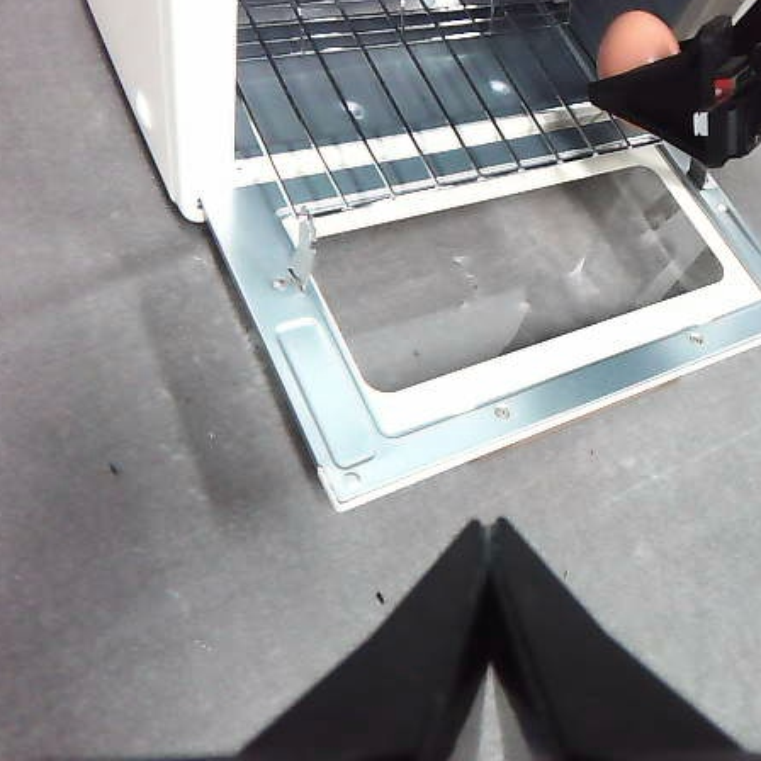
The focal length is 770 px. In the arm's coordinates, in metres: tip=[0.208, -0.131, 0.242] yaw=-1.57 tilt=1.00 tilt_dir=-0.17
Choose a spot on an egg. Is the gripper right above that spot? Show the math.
Egg: at (637, 39)
Where the gripper would land: (347, 759)
Gap right in the image ≈ 0.104 m
Gap up in the image ≈ 0.327 m
Image right, in the arm's axes = (cos(yaw), sin(yaw)) = (cos(-1.57), sin(-1.57)) = (0.001, -1.000)
Image up, in the arm's axes = (-sin(yaw), cos(yaw)) = (1.000, 0.001)
Move = gap right * image right + gap up * image up = 0.104 * (0.001, -1.000) + 0.327 * (1.000, 0.001) = (0.327, -0.104) m
Target = tip + move = (0.208, -0.131) + (0.327, -0.104) = (0.535, -0.235) m
Length of the move = sqrt(0.327^2 + (-0.104)^2) = 0.343 m
Lined up (within 0.02 m)? 0.343 >= 0.02, so no
